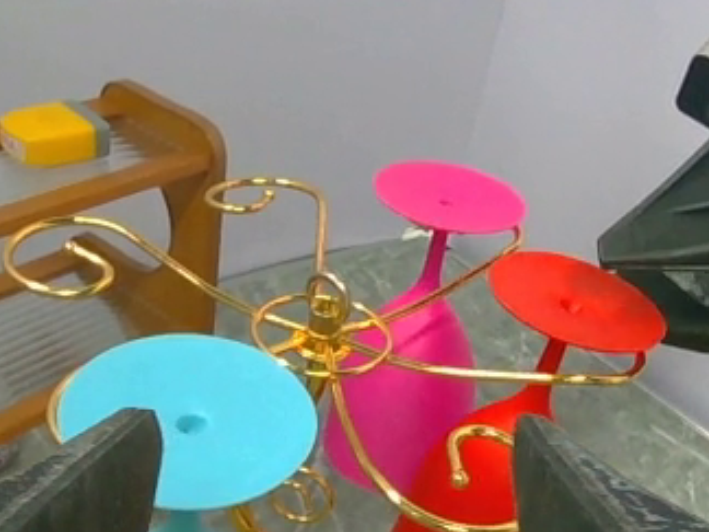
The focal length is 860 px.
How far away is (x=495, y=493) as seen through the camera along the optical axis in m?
0.370

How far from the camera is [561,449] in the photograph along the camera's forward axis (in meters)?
0.122

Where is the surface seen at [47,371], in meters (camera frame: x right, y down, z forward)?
(-0.221, 0.076, 0.617)

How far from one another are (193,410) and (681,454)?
0.675m

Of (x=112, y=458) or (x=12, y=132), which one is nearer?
(x=112, y=458)

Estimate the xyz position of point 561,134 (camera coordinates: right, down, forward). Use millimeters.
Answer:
(234, -147, 977)

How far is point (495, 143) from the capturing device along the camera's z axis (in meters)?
1.056

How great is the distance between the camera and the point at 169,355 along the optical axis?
27.1 cm

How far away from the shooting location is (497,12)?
1.007 metres

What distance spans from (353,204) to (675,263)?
28.11 inches

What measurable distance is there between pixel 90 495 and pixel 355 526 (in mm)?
590

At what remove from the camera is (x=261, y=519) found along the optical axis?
0.663 meters

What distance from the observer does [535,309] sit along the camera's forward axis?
33.9cm

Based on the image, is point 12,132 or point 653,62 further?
point 653,62

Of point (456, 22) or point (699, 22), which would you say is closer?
point (699, 22)

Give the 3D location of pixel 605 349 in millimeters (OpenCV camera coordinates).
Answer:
(96, 32, 323)

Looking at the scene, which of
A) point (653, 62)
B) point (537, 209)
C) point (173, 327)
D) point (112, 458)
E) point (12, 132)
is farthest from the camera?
point (537, 209)

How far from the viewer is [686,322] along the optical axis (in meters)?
0.378

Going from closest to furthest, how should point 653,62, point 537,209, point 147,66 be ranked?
point 147,66
point 653,62
point 537,209

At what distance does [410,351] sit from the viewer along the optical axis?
0.435 m

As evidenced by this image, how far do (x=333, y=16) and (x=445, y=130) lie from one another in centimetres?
24.1

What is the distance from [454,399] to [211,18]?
0.488 meters

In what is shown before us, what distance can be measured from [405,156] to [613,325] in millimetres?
720
